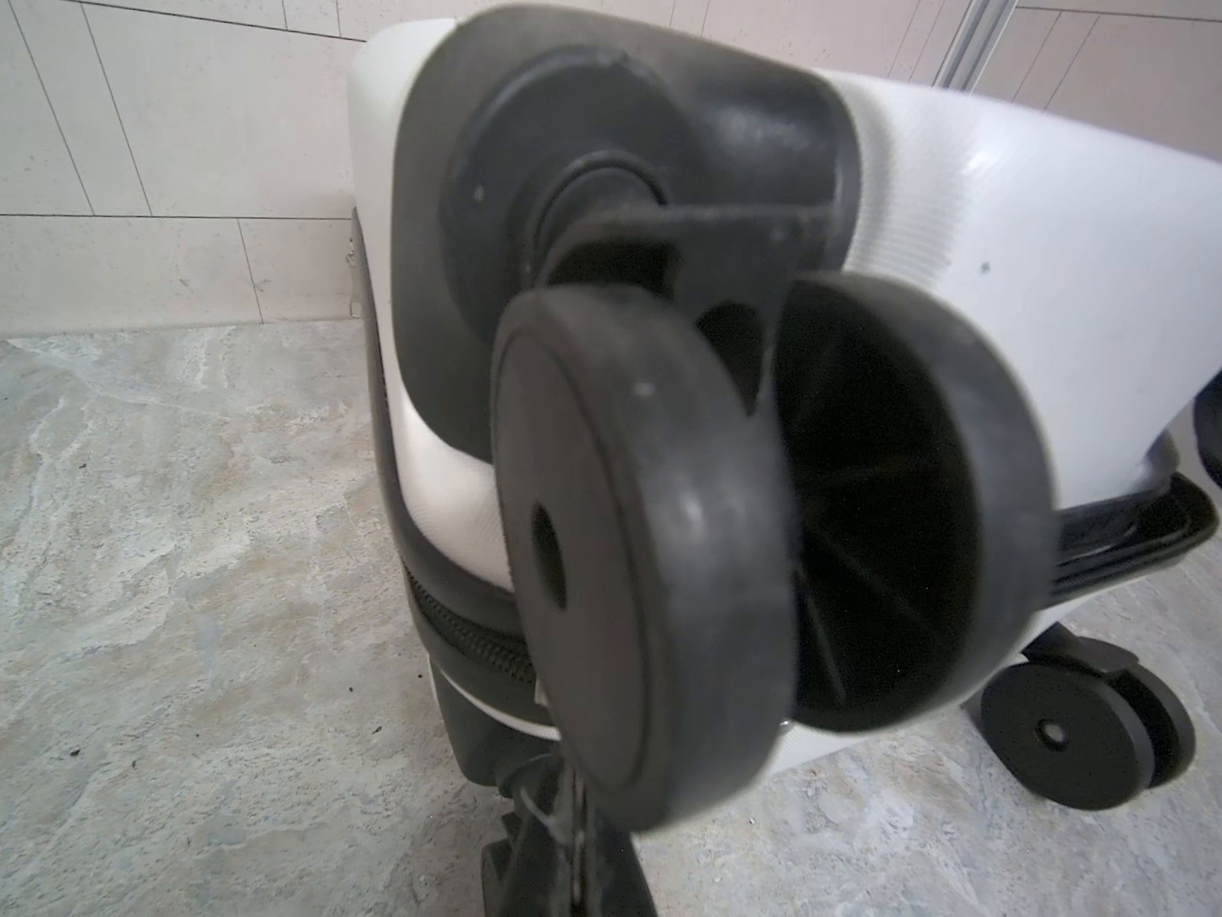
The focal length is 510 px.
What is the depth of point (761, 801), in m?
0.218
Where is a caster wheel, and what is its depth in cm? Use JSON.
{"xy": [1064, 730], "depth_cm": 21.7}
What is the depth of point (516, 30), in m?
0.063
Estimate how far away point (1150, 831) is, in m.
0.232
